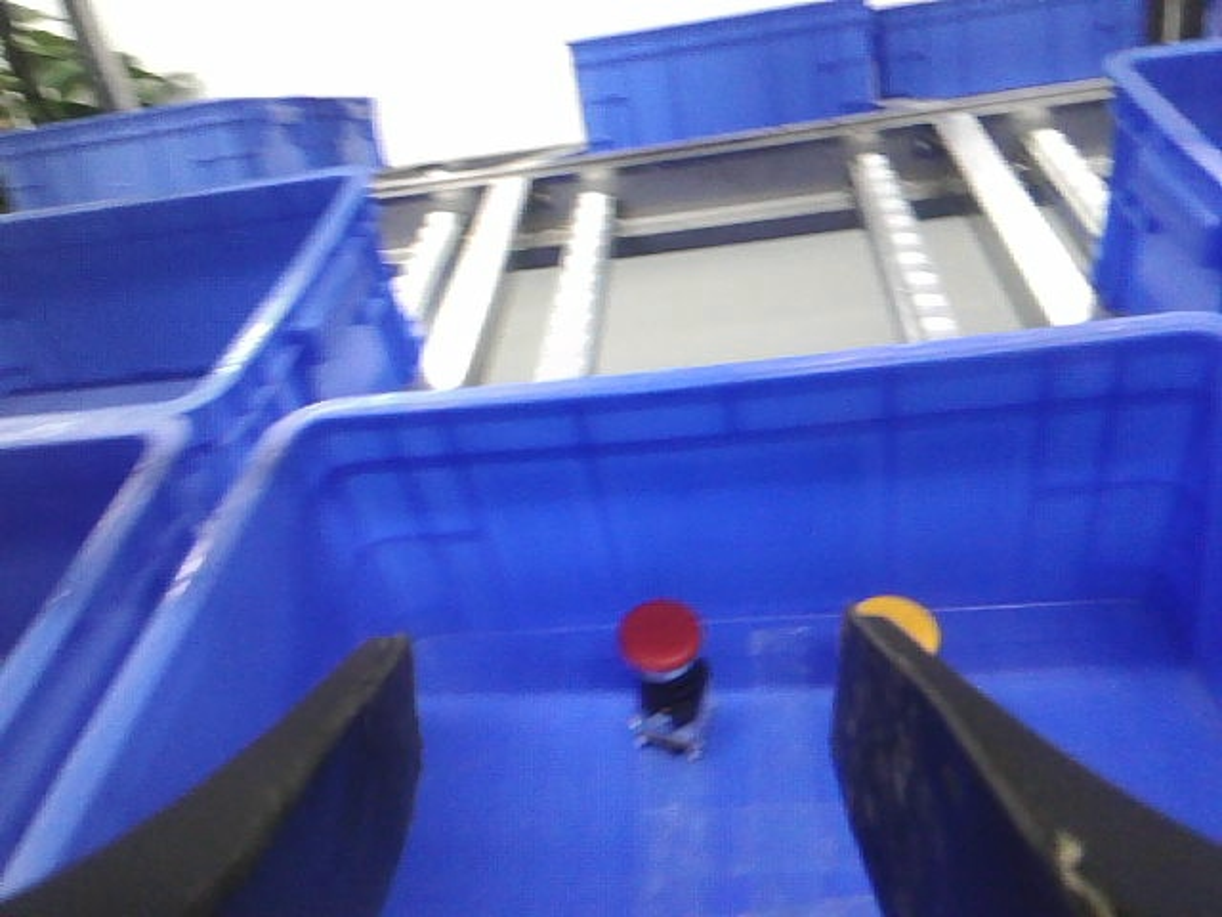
how wide the red button seen at x=659, y=631 is? 4 centimeters
Compute the depth of the supply crate seen at x=1020, y=482 in camera coordinates. 44 centimeters
I'd like to know the distance between the red button seen at x=659, y=631 and the supply crate seen at x=1020, y=482. 18 centimeters
